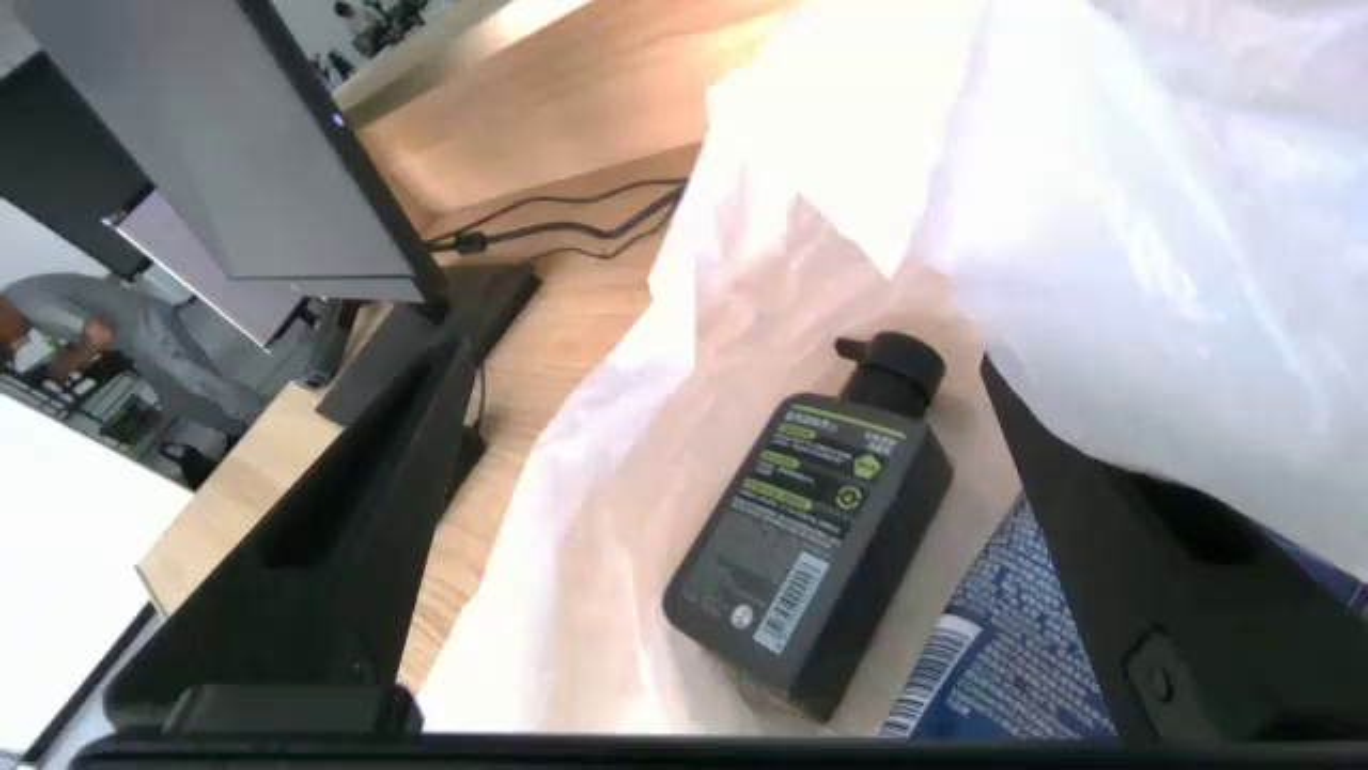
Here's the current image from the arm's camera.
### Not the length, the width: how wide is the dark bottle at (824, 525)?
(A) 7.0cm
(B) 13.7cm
A

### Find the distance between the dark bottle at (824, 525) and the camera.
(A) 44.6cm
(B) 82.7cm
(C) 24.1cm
C

